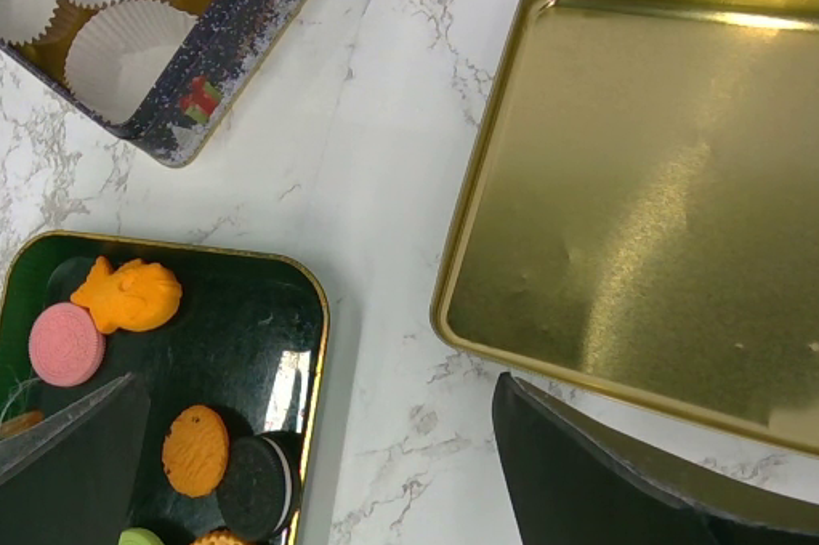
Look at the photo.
Query: Where would you grab the pink cookie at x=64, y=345, its right or left side, to pull it in toward the middle of the image?
A. left
B. right
Result: B
Query: Which way should the gripper drift, left or right, to steer clear of the pink cookie?
A. left
B. right
Result: B
